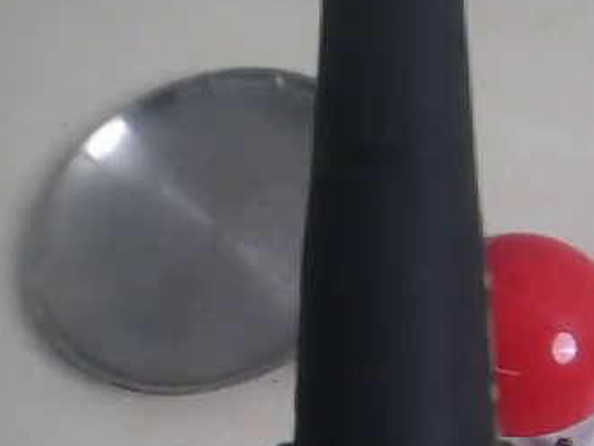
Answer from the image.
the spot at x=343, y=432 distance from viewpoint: 8.4 cm
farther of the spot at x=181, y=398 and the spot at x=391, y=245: the spot at x=181, y=398
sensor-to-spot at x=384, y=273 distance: 9.0 cm
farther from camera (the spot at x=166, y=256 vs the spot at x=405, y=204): the spot at x=166, y=256
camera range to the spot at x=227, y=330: 43.8 cm
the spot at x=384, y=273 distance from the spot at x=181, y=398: 35.4 cm
